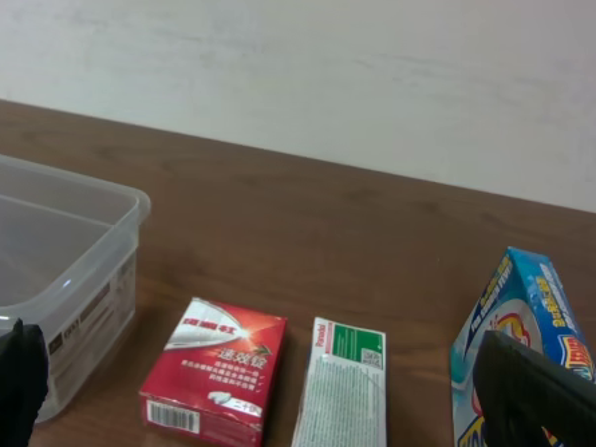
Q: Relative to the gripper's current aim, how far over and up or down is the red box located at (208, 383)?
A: Left: 30mm, down: 123mm
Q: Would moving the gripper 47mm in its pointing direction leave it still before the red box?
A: Yes
